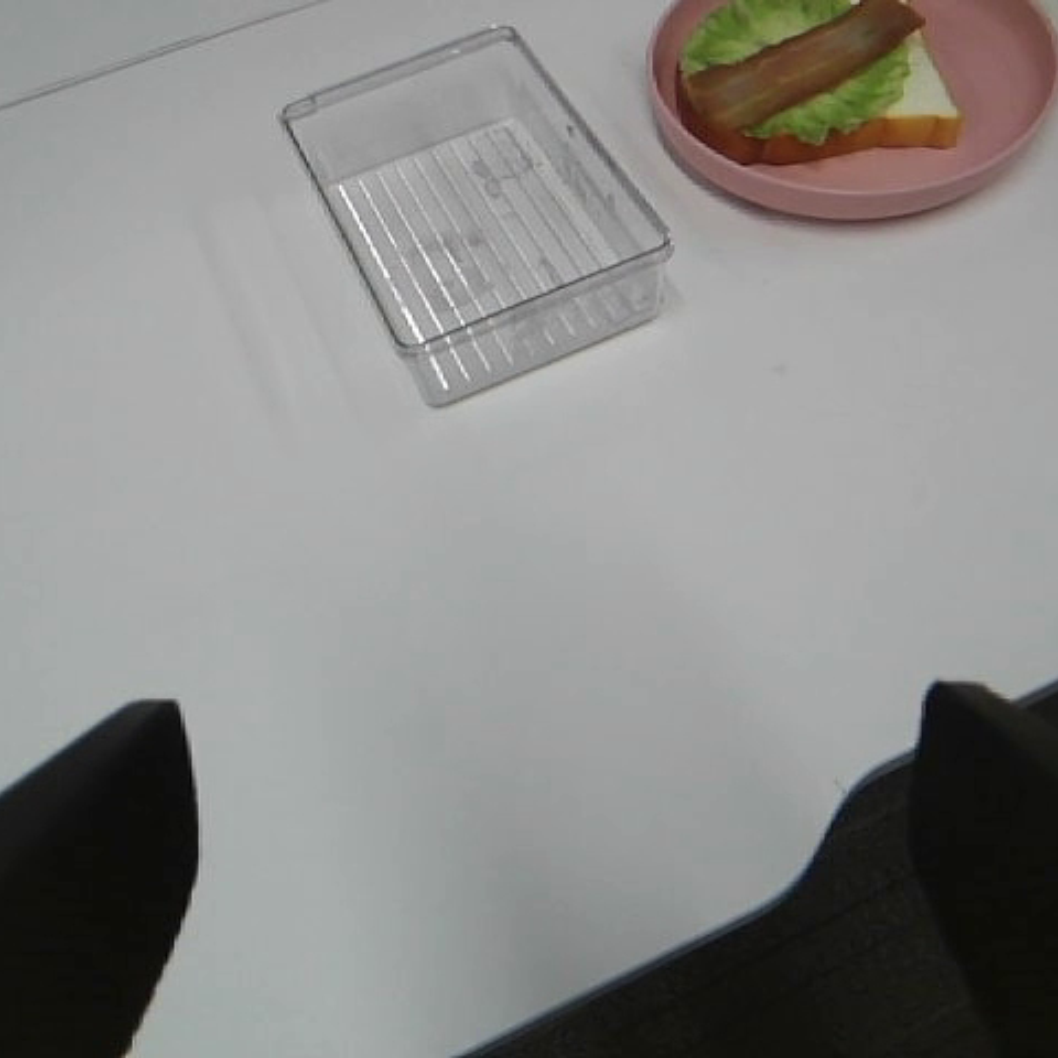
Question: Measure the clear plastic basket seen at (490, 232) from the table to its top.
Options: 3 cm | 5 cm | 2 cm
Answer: 5 cm

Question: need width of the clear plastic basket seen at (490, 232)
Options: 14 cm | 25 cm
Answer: 14 cm

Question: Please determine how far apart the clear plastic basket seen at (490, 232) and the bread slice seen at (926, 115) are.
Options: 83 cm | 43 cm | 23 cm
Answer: 23 cm

